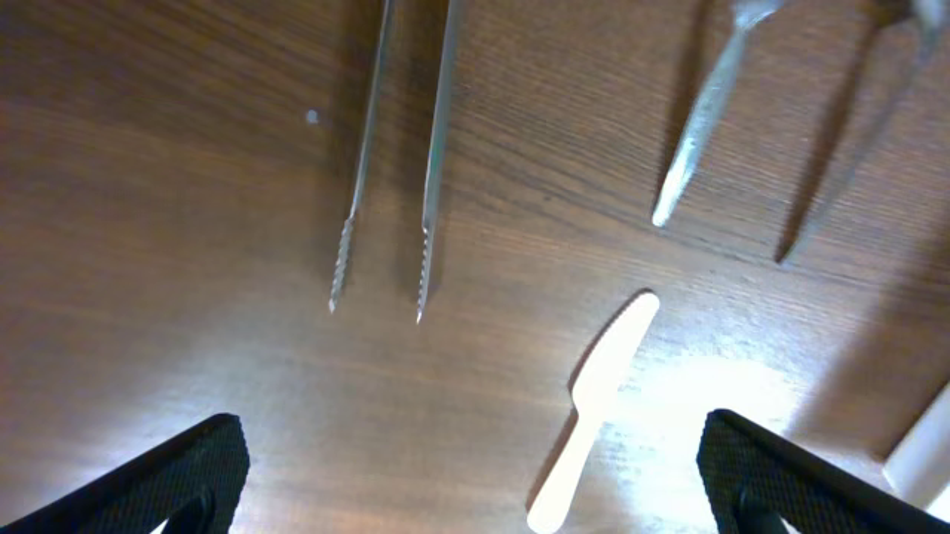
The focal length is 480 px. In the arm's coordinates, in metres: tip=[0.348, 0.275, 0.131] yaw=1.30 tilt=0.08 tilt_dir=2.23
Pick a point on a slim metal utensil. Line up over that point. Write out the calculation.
Slim metal utensil: at (744, 24)
Where the gripper would land: (461, 224)
Error right in the picture ≈ 0.117 m
Error up in the picture ≈ 0.087 m
Picture right, in the arm's axes = (cos(yaw), sin(yaw)) = (cos(1.30), sin(1.30)) = (0.267, 0.964)
Picture up, in the arm's axes = (-sin(yaw), cos(yaw)) = (-0.964, 0.267)
Move = error right × picture right + error up × picture up = 0.117 × (0.267, 0.964) + 0.087 × (-0.964, 0.267) = (-0.053, 0.136) m
New position = tip + move = (0.348, 0.275) + (-0.053, 0.136) = (0.295, 0.411) m
Distance to move = √((-0.053)² + 0.136²) = 0.146 m
Lined up already (within 0.02 m)? 0.146 ≥ 0.02, so no
